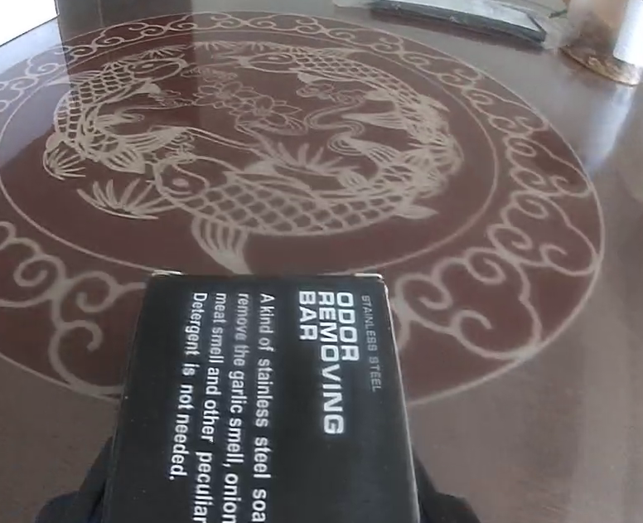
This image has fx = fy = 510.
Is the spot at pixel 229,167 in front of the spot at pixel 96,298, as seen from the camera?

no

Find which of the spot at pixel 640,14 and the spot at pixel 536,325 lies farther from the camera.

The spot at pixel 640,14 is more distant.

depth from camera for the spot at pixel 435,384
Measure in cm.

Close to 14.6 centimeters.

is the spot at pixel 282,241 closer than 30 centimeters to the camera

yes

